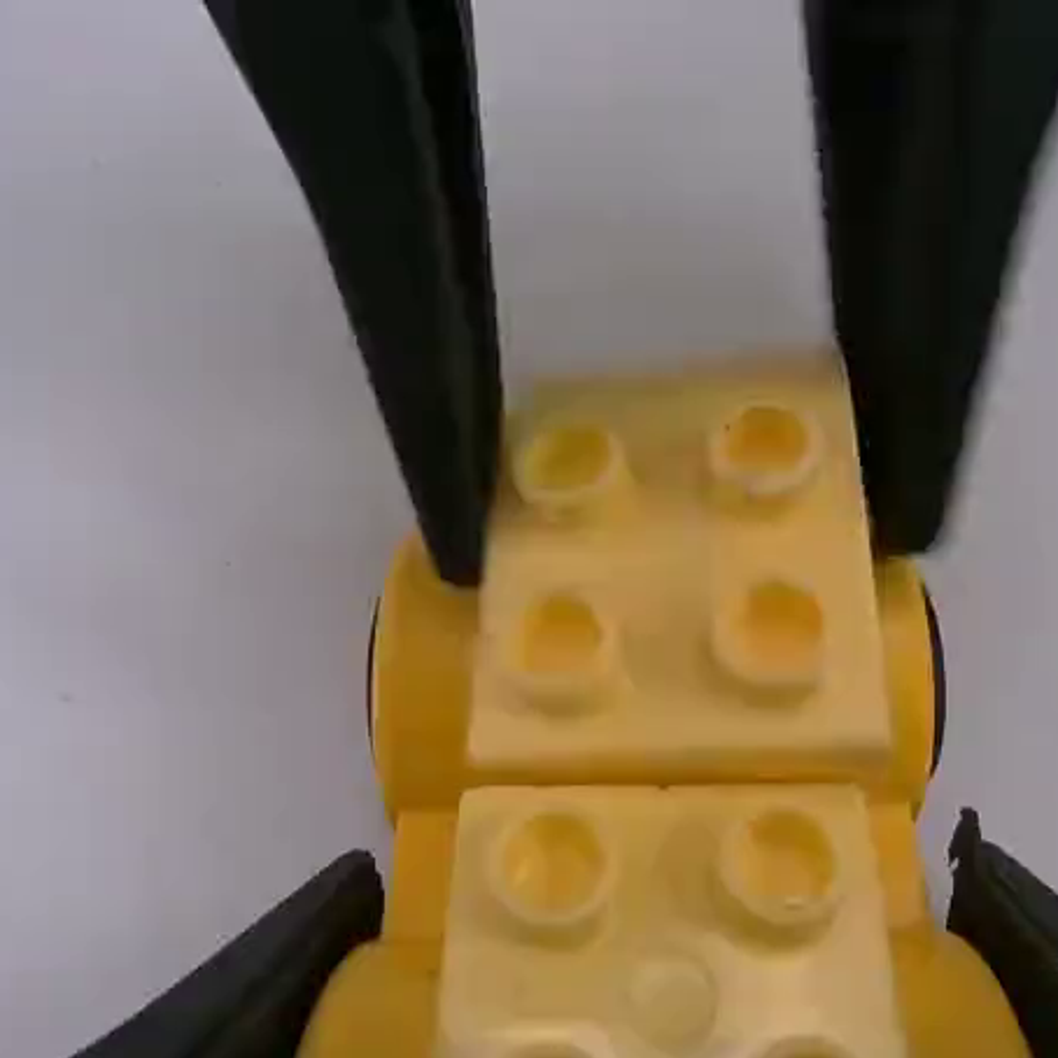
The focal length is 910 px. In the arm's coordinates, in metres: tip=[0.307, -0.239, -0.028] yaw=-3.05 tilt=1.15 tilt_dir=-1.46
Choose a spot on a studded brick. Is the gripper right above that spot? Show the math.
Studded brick: at (681, 562)
Where the gripper would land: (670, 898)
Error right in the image ≈ 0.002 m
Error up in the image ≈ 0.015 m
Image right, in the arm's axes = (cos(yaw), sin(yaw)) = (cos(-3.05), sin(-3.05)) = (-0.996, -0.091)
Image up, in the arm's axes = (-sin(yaw), cos(yaw)) = (0.091, -0.996)
Move = error right × image right + error up × image up = 0.002 × (-0.996, -0.091) + 0.015 × (0.091, -0.996) = (-0.001, -0.015) m
Goal = tip + move = (0.307, -0.239) + (-0.001, -0.015) = (0.306, -0.254) m
Distance to move = √((-0.001)² + (-0.015)²) = 0.015 m
Lined up (within 0.02 m)? 0.015 < 0.02, so yes
